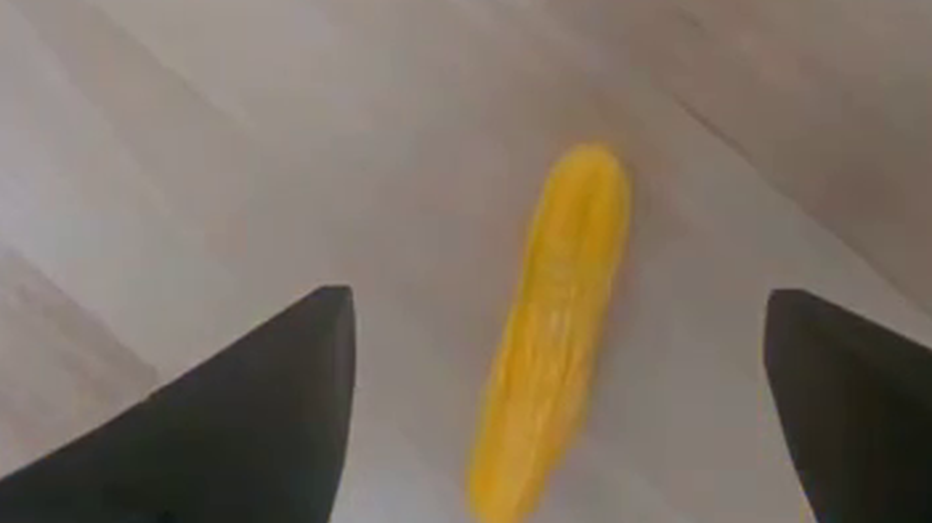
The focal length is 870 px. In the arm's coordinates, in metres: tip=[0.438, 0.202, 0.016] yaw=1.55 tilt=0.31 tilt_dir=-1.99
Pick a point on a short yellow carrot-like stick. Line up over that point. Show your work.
Short yellow carrot-like stick: pixel (550, 343)
Going straight down, the gripper lands at: (590, 311)
Gap right in the image ≈ -0.006 m
Gap up in the image ≈ -0.004 m
Image right, in the arm's axes = (cos(yaw), sin(yaw)) = (cos(1.55), sin(1.55)) = (0.021, 1.000)
Image up, in the arm's axes = (-sin(yaw), cos(yaw)) = (-1.000, 0.021)
Move = gap right * image right + gap up * image up = -0.006 * (0.021, 1.000) + (-0.004) * (-1.000, 0.021) = (0.004, -0.006) m
Target = tip + move = (0.438, 0.202) + (0.004, -0.006) = (0.442, 0.196) m
Length of the move = sqrt(0.004^2 + (-0.006)^2) = 0.007 m
Lined up before moving (within 0.02 m)? 0.007 < 0.02, so yes
